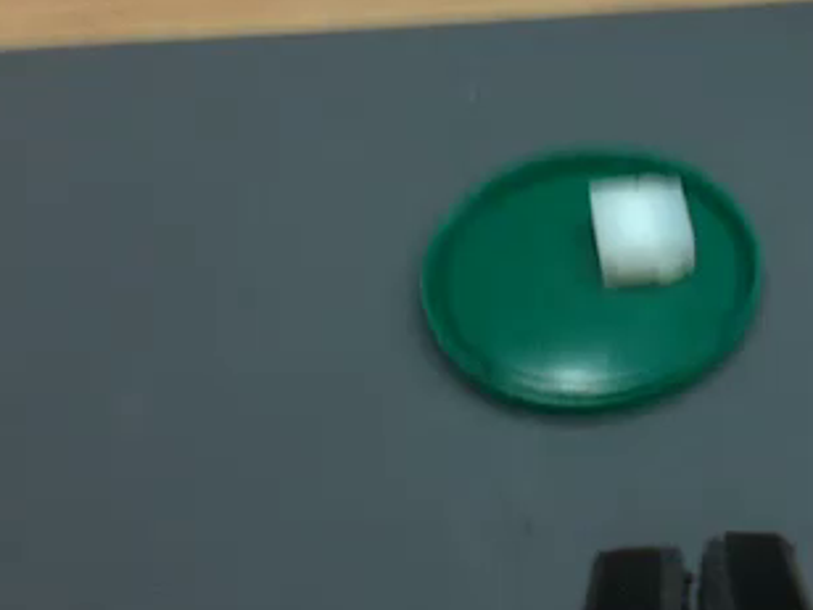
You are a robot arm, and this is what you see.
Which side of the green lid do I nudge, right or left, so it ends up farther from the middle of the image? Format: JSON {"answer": "left"}
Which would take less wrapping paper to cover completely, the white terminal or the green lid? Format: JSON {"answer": "the white terminal"}
